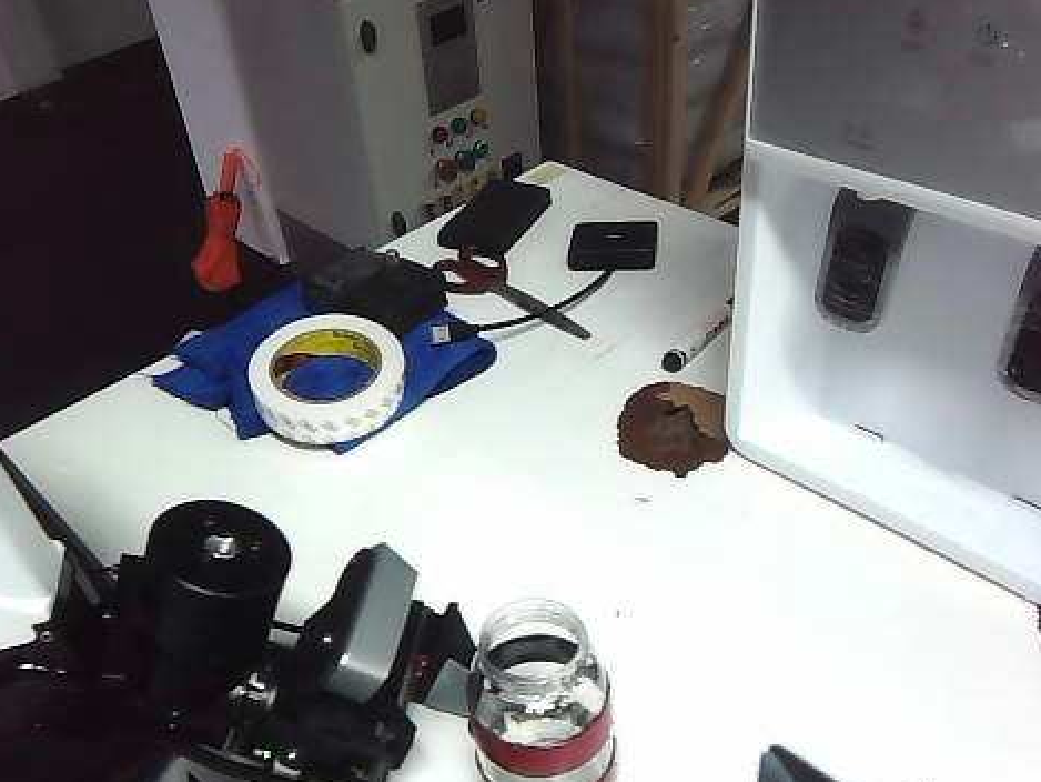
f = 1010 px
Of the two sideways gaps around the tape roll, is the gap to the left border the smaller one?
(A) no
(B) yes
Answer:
B
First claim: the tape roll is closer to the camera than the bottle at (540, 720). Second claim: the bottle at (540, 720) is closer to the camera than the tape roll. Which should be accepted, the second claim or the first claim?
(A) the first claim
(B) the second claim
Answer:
B
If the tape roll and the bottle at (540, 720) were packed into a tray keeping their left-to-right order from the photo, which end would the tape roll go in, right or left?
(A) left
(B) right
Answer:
A
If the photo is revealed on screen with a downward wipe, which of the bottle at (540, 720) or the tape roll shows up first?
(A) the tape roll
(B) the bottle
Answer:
A
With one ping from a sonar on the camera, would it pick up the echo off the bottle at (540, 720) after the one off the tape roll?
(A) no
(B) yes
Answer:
A
